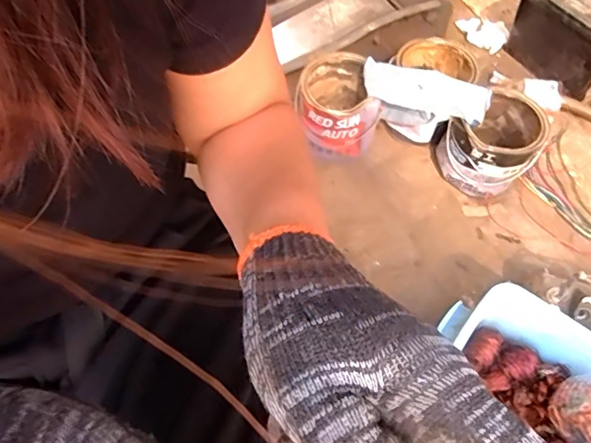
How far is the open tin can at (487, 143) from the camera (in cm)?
91.8
